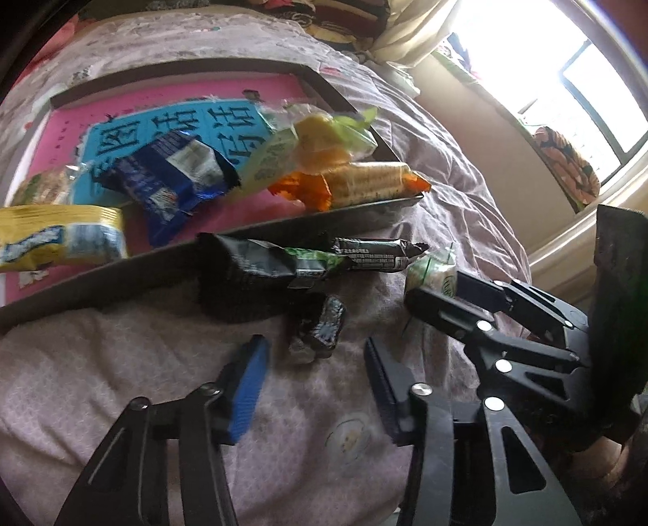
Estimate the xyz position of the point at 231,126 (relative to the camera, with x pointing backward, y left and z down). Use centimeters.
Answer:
(-16.6, 7.0, -12.1)

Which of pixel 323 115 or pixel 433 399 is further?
pixel 323 115

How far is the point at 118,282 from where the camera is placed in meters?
0.082

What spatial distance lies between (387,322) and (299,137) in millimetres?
121

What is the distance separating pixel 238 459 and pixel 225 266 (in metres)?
0.088

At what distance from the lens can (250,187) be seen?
12.8cm

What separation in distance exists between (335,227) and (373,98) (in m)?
0.317

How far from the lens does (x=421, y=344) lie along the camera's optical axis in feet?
0.500

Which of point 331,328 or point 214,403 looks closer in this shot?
point 214,403

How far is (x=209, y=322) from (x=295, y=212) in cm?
8.2

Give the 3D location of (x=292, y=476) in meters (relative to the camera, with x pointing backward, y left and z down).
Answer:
(-0.093, 0.013, 0.096)

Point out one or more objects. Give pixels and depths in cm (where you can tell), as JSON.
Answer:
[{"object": "small dark candy", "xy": [320, 330], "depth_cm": 12.3}, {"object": "yellow Alpenliebe packet", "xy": [57, 239]}, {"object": "blue packet", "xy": [170, 182], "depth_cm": 10.1}, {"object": "dark bar", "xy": [377, 253], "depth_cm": 13.9}, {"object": "tray", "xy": [251, 233], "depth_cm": 10.5}]

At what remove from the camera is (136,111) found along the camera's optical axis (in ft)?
0.453

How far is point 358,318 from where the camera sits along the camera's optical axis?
0.148 meters

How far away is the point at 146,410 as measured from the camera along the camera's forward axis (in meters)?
0.060

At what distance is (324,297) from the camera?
0.447ft

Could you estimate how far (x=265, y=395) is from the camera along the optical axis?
0.108m

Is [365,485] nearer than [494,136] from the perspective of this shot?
Yes
